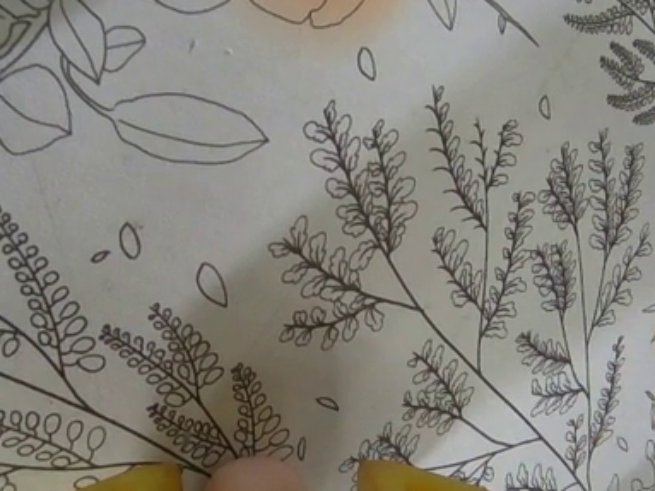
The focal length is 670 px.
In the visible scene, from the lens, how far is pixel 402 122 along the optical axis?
9.9 centimetres

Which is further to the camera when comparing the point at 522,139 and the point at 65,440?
the point at 522,139

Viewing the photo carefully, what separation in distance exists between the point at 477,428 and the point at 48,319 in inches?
3.23

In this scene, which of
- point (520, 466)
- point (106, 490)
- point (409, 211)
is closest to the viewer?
point (106, 490)

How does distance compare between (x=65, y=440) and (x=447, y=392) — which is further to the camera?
(x=447, y=392)

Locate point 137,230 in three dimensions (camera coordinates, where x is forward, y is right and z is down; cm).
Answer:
(8.0, -2.3, -0.2)

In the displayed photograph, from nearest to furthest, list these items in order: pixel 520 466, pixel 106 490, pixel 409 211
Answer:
pixel 106 490, pixel 409 211, pixel 520 466

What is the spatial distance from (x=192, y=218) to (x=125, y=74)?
1.9cm

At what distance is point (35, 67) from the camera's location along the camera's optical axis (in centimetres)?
6.9

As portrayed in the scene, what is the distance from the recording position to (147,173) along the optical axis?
0.260 feet

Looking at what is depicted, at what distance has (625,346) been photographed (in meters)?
0.146

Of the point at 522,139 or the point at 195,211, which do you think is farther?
the point at 522,139

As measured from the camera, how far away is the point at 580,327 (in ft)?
0.445

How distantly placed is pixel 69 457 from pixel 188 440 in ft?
0.054

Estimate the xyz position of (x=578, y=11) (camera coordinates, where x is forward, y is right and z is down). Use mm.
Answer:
(114, 41, -39)

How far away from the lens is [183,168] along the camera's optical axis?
0.082 metres

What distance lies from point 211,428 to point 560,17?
8.5cm

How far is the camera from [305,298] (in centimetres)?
9.7

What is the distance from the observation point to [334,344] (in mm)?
102

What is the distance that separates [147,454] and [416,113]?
6.1 cm

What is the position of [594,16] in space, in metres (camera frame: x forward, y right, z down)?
(0.116, 0.045, -0.039)

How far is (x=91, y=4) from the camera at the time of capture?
71 millimetres
